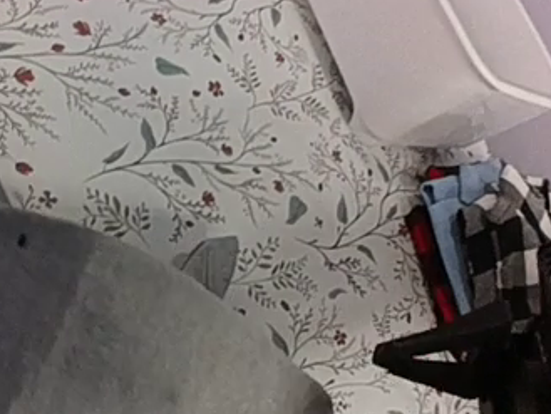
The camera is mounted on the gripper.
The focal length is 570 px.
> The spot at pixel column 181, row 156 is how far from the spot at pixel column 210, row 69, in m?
0.10 m
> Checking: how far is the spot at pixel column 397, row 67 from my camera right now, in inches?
21 in
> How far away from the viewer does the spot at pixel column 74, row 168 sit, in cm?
37 cm
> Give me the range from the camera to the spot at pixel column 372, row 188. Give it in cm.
58 cm
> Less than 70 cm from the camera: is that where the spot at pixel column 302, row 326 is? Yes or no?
yes
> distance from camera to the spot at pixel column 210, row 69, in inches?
19 in
